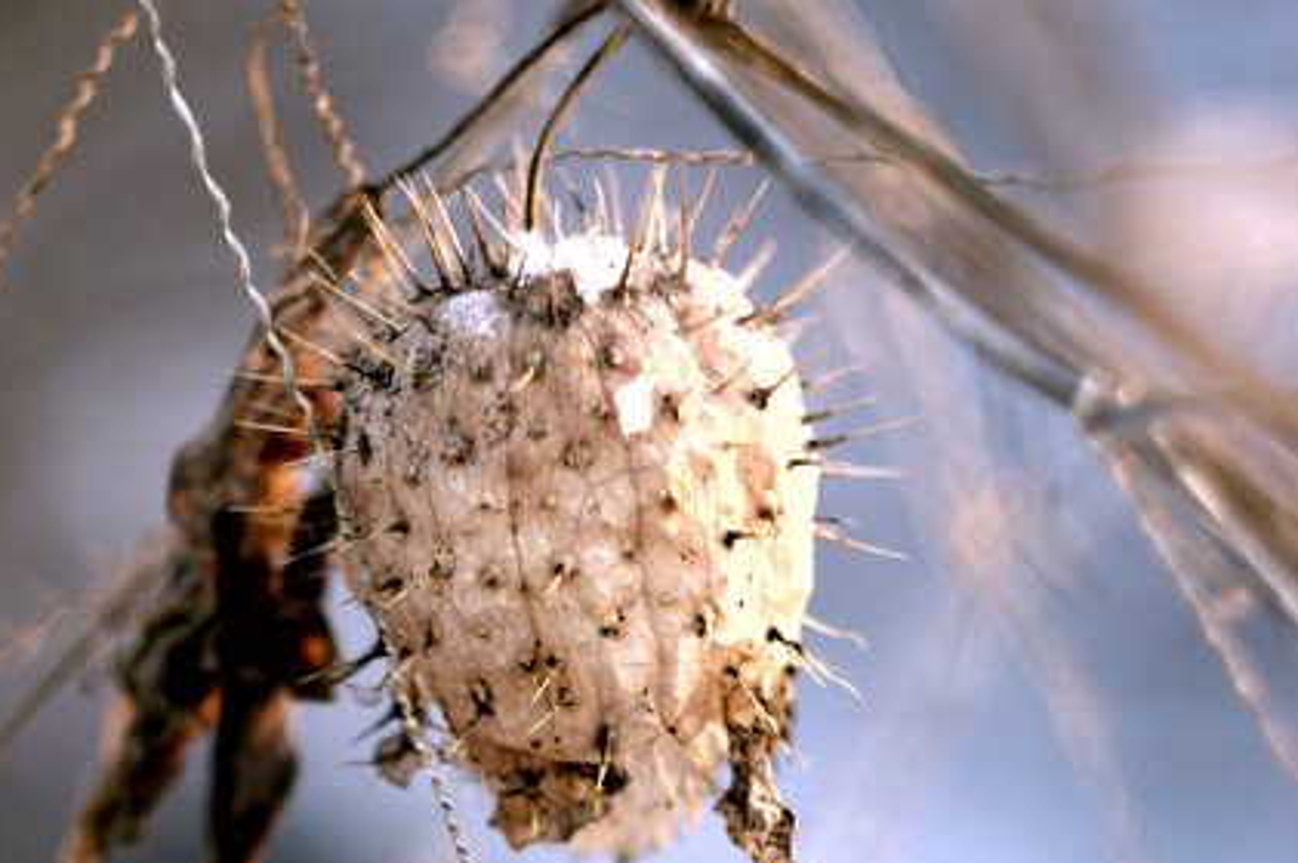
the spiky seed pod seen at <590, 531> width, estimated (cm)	3.0
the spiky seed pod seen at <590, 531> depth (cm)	21.6
